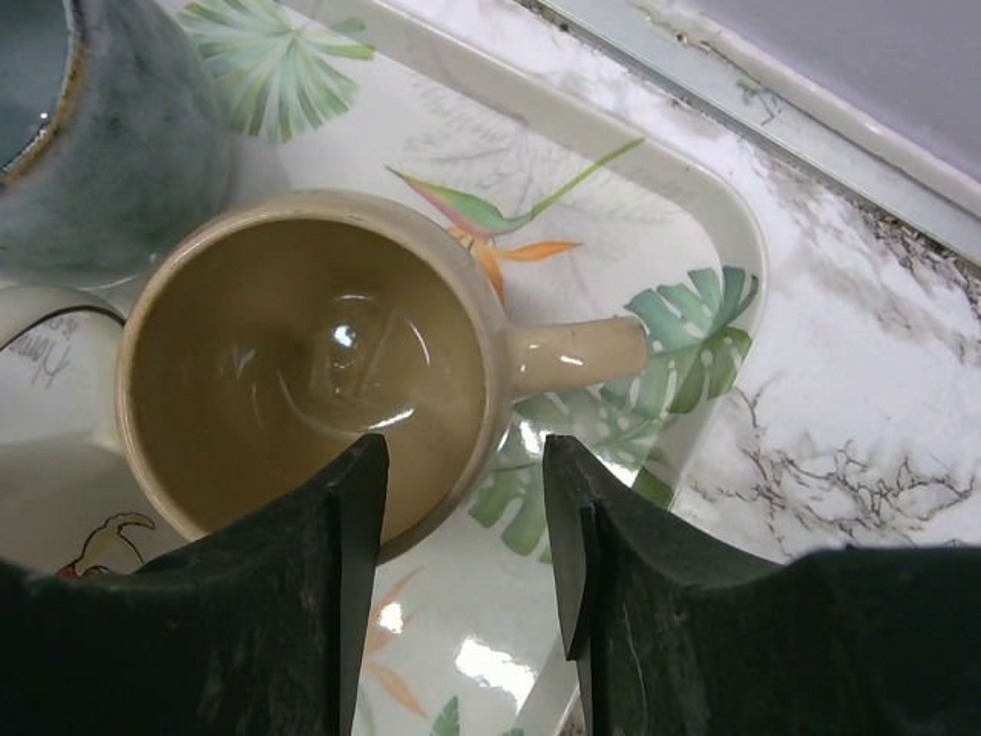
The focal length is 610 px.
Input: Ignoring left-right and up-down, how far ahead of the fingers along the gripper's axis is the tray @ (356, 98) (millimetres)? A rough figure will do.
Output: 142
Input: Ignoring left-right and up-down, how far ahead of the fingers along the gripper's axis is the tan cup @ (314, 321) (millimetres)? A rough figure will do.
Output: 50
Input: Ignoring left-right and up-down, how far ahead of the fingers along the gripper's axis is the light blue cup @ (114, 131) (millimetres)? A rough figure will do.
Output: 59
Input: How far left/right must the TCP travel to sit in line with the tray (millimetres)? A rough figure will do. Use signs: + is right.
Output: -43
Input: How far is the tan cup @ (314, 321) laterally from where the fingertips are (millimetres)? A rough figure will do. Positive means right.
Output: -47
Input: Please report the left/right offset of the light blue cup @ (114, 131) from the gripper. Answer in millimetres. A rough figure will do. Use signs: + is right.
Output: -85
